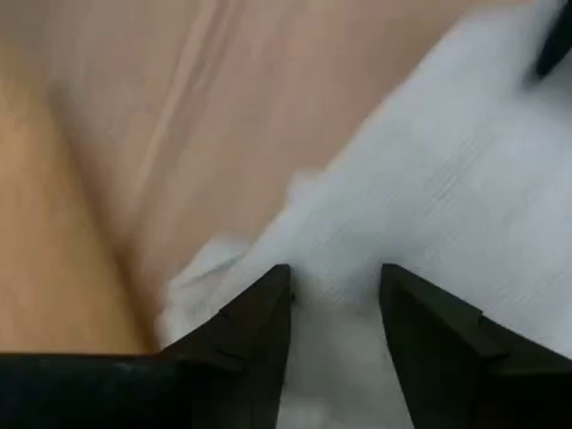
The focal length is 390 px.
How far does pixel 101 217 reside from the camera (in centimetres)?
14.9

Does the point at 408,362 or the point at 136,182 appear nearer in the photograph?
the point at 408,362

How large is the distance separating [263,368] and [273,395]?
0.014 meters

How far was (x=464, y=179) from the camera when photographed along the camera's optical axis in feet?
0.413

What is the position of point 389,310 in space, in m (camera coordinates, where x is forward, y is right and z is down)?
(0.093, 0.025, 0.023)

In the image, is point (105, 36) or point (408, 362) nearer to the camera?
point (408, 362)

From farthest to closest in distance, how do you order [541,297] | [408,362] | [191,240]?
[191,240]
[541,297]
[408,362]

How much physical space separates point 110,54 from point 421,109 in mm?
127

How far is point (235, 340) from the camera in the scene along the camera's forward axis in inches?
2.51

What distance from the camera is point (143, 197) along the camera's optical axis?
0.493 ft

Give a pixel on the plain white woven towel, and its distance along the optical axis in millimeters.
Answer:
(478, 203), 124 millimeters

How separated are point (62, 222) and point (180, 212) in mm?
41

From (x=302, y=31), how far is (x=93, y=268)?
0.124 m

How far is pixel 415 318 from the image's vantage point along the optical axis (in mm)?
78

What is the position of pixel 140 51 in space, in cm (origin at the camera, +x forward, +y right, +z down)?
(16.1, -6.1, -6.8)

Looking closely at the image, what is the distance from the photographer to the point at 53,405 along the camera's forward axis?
37mm

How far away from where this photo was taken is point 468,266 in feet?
0.398

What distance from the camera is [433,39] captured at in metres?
0.162
